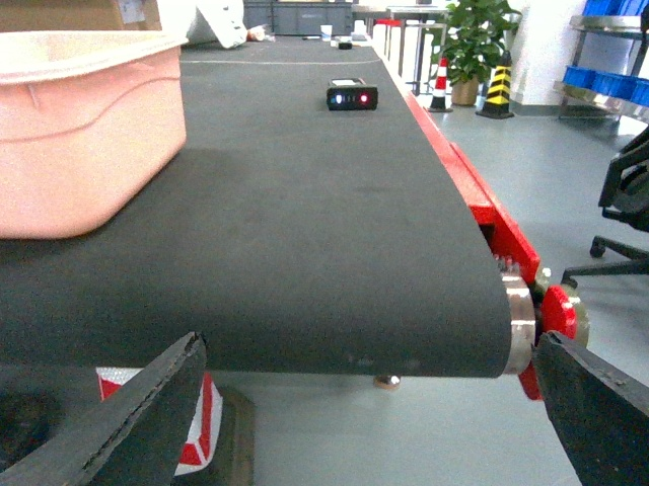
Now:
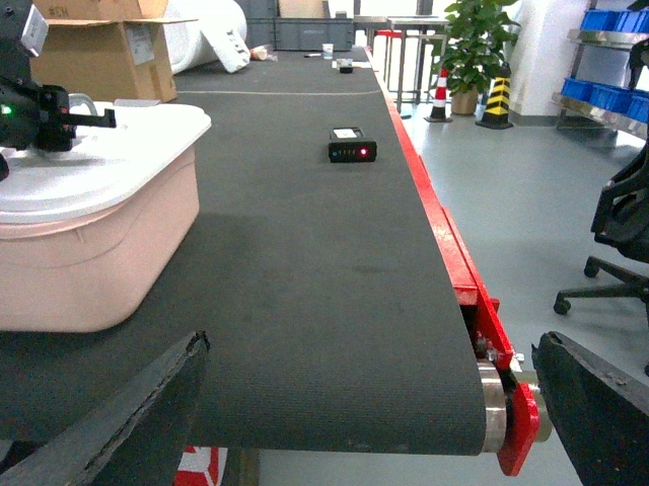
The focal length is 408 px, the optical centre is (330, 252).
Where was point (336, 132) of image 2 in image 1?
[334, 82]
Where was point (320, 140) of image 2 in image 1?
[319, 94]
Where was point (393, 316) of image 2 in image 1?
[400, 228]
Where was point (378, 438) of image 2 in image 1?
[385, 351]
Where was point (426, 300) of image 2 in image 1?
[437, 215]
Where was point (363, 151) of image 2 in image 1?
[364, 98]
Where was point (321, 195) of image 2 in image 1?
[319, 135]
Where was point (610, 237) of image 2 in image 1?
[619, 210]
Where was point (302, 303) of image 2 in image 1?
[296, 217]
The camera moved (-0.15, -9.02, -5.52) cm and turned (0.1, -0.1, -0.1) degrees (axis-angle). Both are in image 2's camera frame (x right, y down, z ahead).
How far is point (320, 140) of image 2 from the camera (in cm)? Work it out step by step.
In image 1: (319, 94)
Lens distortion: small
With the camera's turn undone = (319, 94) rotated by (-0.1, 0.1, 0.1) degrees = (320, 95)
Shift in y = 95 − 140 = -45 px
Pixels from centre = 95 − 252 = -157 px
Depth = (focal length × move down − pixels from centre × move ahead) ÷ shift = (408 × (-9.02) − (-157) × (-5.52)) ÷ (-45) = (-3680.16 − 866.64) ÷ (-45) = -4546.8 ÷ (-45) = 101.0 cm
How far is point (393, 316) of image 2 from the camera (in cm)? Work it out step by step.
In image 1: (400, 228)
Lens distortion: small
With the camera's turn undone = (400, 228) rotated by (-0.1, 0.1, 0.1) degrees = (401, 229)
Shift in y = 229 − 316 = -87 px
Pixels from centre = 229 − 252 = -23 px
Depth = (focal length × move down − pixels from centre × move ahead) ÷ shift = (408 × (-9.02) − (-23) × (-5.52)) ÷ (-87) = (-3680.16 − 126.96) ÷ (-87) = -3807.12 ÷ (-87) = 43.8 cm
